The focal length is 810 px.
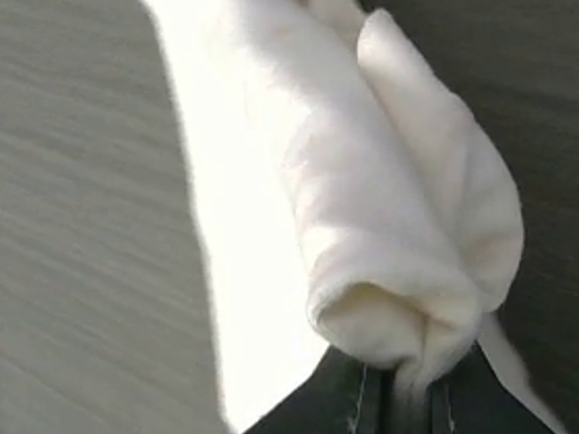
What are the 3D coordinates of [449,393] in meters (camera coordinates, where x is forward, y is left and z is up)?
(0.099, -0.020, -0.022)

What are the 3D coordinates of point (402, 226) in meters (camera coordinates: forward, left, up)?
(0.112, -0.016, -0.001)

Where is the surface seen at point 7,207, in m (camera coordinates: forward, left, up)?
(0.520, 0.166, 0.005)

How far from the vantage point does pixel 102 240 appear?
0.457m

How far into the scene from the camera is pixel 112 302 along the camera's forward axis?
464 mm

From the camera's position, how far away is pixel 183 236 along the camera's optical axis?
0.409m

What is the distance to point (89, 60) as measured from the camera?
432 mm

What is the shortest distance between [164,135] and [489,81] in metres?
0.180

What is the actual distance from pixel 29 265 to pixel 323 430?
0.456 metres

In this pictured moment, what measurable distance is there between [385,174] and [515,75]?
16.3 centimetres

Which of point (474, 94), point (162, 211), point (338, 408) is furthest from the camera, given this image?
point (162, 211)

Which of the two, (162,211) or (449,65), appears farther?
(162,211)

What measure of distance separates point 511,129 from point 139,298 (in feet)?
0.796

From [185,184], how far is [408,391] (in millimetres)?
308

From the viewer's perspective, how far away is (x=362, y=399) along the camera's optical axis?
98 mm

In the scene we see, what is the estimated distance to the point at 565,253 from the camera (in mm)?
269

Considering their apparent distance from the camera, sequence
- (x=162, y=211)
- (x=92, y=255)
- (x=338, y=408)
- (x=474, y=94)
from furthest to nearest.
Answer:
(x=92, y=255)
(x=162, y=211)
(x=474, y=94)
(x=338, y=408)

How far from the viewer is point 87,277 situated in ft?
1.556

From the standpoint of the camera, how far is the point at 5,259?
21.08 inches

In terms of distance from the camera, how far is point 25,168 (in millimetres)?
495

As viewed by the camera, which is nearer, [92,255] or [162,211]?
[162,211]

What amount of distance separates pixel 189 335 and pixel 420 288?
330 millimetres
